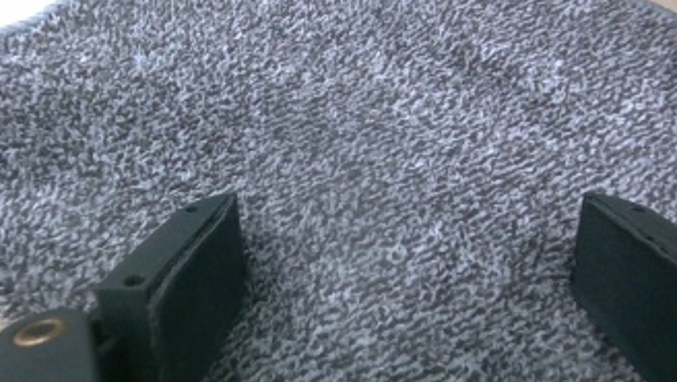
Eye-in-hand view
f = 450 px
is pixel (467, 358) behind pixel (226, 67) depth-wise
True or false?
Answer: false
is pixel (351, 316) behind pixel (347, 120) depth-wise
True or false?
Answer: false
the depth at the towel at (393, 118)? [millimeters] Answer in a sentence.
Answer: By my estimate, the towel at (393, 118) is 109 mm from the camera.
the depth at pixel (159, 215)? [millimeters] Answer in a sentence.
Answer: In camera coordinates, pixel (159, 215) has a depth of 98 mm.
